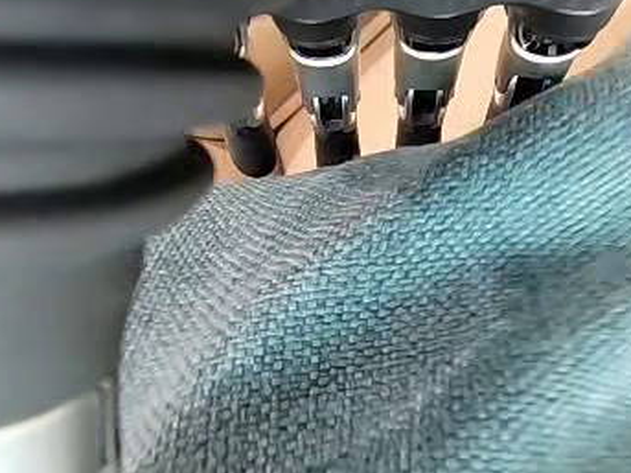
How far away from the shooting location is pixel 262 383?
97 millimetres

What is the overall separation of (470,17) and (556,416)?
0.08m

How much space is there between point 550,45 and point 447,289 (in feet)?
0.17

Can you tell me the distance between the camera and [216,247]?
0.11 m

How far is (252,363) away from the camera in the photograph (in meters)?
0.10

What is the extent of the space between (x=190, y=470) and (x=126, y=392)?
1.9cm

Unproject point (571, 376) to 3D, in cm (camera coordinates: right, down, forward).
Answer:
(4.7, 2.6, 9.9)

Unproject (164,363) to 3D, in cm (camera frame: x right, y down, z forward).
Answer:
(-2.6, 2.2, 10.2)

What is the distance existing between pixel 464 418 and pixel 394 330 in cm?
1.9

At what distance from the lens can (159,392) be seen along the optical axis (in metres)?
0.10

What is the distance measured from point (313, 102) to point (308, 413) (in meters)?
0.08

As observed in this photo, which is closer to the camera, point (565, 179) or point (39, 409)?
point (39, 409)

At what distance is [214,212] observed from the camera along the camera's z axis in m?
0.12

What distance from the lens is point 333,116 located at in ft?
0.47

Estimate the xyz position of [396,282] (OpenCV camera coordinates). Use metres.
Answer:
(0.014, 0.008, 0.097)

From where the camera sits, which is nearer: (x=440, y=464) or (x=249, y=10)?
(x=249, y=10)

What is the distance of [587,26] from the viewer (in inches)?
3.77

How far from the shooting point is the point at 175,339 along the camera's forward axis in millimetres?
102

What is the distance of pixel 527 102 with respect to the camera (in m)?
0.11

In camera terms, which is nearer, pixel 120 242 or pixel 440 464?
pixel 120 242

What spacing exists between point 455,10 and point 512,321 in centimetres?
5.5
